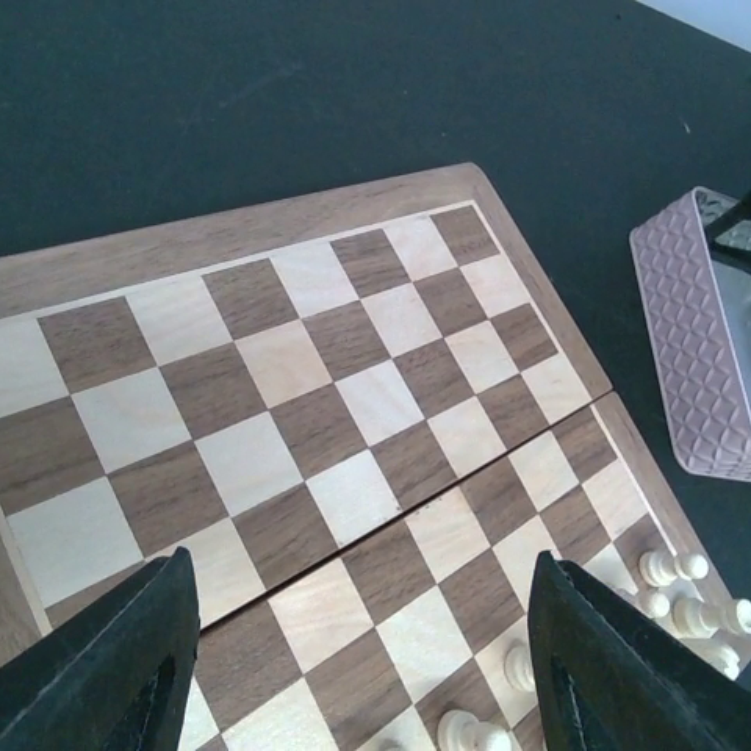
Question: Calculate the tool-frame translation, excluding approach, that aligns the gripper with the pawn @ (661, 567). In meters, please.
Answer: right: 0.131 meters, then down: 0.122 meters

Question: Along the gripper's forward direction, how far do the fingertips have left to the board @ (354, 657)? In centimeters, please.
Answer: 7.7 centimeters

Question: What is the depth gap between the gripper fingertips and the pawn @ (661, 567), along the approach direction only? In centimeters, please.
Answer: 14.0 centimeters

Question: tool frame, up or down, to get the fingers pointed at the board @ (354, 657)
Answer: down

